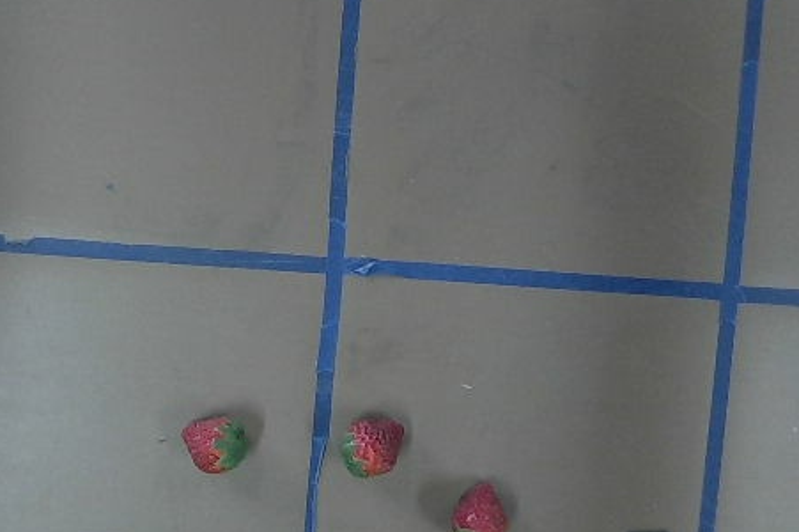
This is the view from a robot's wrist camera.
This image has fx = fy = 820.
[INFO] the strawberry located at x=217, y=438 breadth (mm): 31
